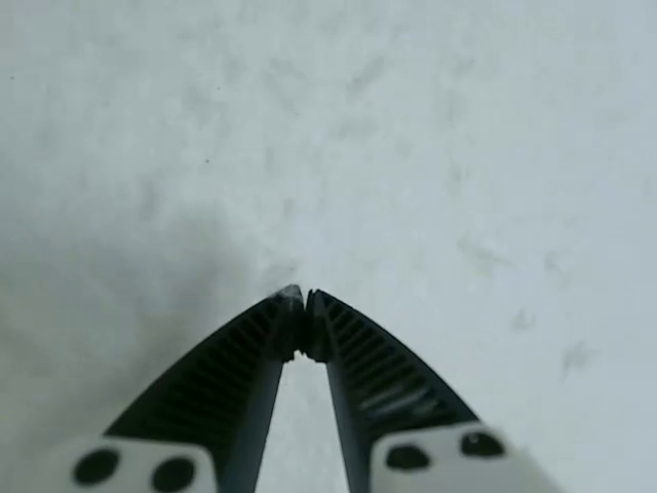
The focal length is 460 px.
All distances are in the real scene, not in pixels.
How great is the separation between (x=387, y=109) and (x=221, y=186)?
7.7cm

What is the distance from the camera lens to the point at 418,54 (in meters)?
0.20

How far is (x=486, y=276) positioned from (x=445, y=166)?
0.165 ft

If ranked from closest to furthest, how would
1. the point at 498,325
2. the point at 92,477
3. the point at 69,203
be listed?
1. the point at 92,477
2. the point at 69,203
3. the point at 498,325

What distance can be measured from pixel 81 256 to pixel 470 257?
0.15m

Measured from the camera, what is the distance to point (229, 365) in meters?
0.10

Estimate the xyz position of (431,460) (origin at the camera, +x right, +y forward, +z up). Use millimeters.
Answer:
(17, 74, -35)

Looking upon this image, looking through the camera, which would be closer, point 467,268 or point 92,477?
point 92,477

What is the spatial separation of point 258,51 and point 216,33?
1.6cm

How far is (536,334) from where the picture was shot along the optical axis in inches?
8.14

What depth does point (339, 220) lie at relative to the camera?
180 mm

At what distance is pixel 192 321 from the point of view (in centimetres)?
15.7

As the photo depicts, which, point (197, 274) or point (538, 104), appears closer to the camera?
point (197, 274)

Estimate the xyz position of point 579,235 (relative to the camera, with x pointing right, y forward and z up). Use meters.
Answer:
(0.122, 0.222, 0.002)

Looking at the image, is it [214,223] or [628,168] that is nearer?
[214,223]

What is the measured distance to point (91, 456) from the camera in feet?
0.24

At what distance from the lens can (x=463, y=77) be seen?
208 millimetres

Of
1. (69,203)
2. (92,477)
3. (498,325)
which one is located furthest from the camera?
(498,325)

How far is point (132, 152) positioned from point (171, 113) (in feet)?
0.06

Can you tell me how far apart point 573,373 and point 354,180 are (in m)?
0.13

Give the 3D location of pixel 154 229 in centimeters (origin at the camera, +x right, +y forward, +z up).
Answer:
(-5.6, 15.5, 0.3)

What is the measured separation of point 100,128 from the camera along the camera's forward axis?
0.15 metres

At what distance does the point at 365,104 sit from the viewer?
0.19 meters
